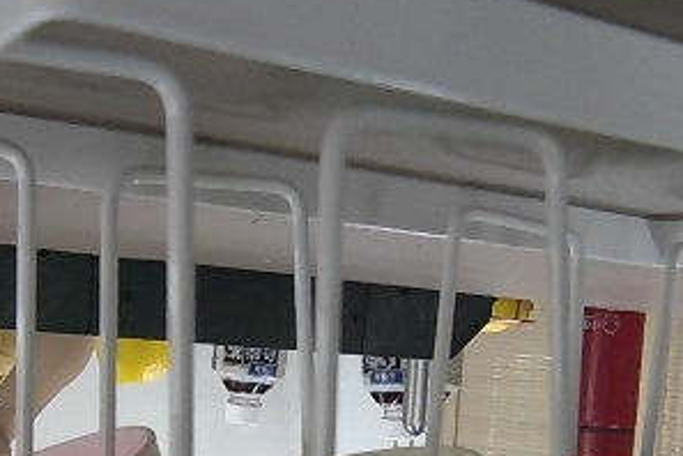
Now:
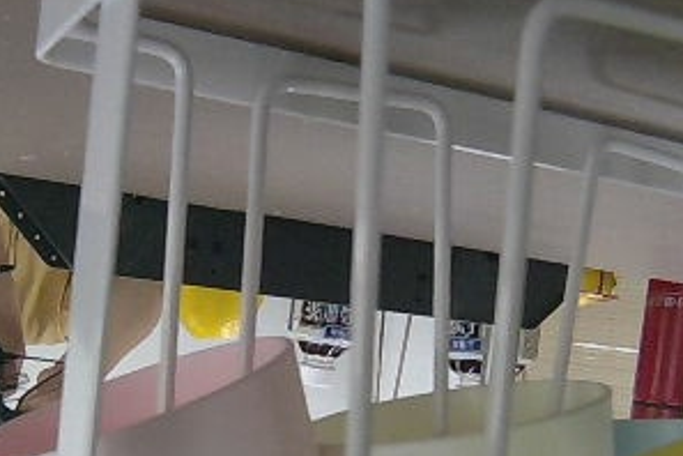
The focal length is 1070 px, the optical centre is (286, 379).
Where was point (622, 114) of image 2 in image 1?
[486, 179]
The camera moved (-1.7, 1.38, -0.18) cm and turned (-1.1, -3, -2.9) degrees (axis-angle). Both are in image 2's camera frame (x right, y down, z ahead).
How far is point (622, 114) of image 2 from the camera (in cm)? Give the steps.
Match in image 1: (486, 179)
Lens distortion: small
Corrected for the turn = (486, 179) rotated by (1.1, 3, 2.9) degrees = (556, 167)
Shift in x = 556 - 622 = -66 px
Pixels from centre = 556 - 286 = 270 px
Depth = (focal length · move right - pixels from centre · move ahead) / shift = (1070 · (-1.7) - 270 · (-0.18)) / (-66) = (-1819 - (-48.6)) / (-66) = -1770.4 / (-66) = 26.8 cm
